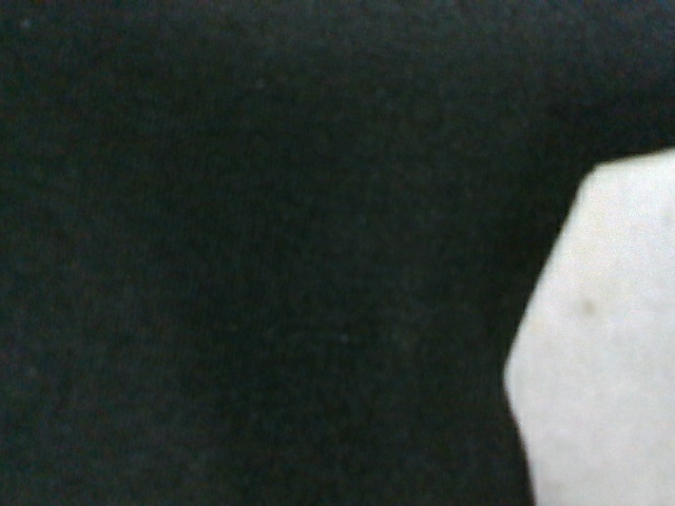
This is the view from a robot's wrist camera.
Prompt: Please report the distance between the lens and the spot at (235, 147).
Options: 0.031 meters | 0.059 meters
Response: 0.059 meters

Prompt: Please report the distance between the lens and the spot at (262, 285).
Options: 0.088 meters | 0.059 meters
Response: 0.059 meters

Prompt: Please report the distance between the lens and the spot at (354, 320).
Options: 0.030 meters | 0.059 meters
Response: 0.059 meters

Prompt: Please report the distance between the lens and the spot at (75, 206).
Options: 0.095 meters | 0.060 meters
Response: 0.060 meters

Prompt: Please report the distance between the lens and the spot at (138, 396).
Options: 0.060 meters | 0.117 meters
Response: 0.060 meters

